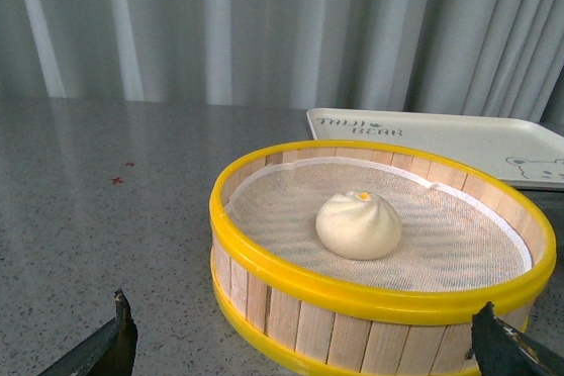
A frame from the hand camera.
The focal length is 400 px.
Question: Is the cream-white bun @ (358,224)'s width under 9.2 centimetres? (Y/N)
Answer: Y

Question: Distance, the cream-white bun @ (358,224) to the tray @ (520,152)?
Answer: approx. 457 millimetres

